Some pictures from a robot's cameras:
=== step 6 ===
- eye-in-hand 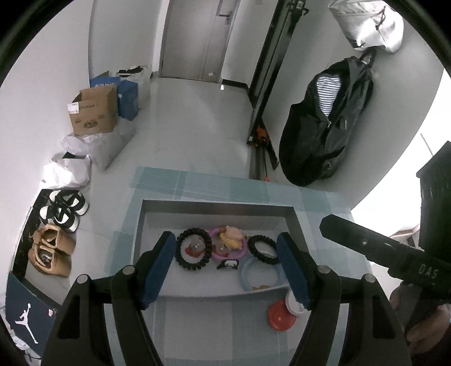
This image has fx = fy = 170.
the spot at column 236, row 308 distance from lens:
16.4 cm
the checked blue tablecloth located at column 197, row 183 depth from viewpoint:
27.2 cm
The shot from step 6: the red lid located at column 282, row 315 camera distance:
15.8 cm
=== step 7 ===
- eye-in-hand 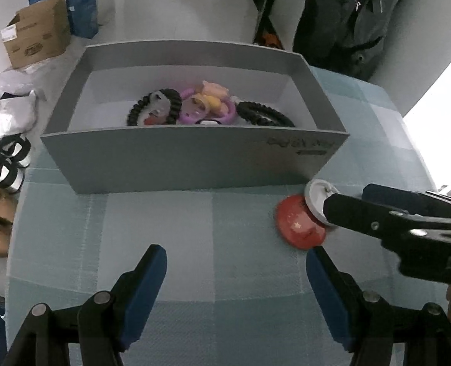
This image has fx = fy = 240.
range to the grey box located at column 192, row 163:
13.3 cm
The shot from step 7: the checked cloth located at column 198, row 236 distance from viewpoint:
14.5 cm
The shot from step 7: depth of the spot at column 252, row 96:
20.9 cm
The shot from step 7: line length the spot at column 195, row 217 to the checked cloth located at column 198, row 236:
1.3 cm
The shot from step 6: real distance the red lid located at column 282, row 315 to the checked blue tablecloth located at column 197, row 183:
22.5 cm
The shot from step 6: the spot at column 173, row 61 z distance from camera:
169.1 cm
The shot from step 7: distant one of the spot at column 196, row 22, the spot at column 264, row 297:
The spot at column 196, row 22
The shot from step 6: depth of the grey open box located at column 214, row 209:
19.0 cm
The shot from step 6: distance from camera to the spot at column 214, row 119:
126.4 cm
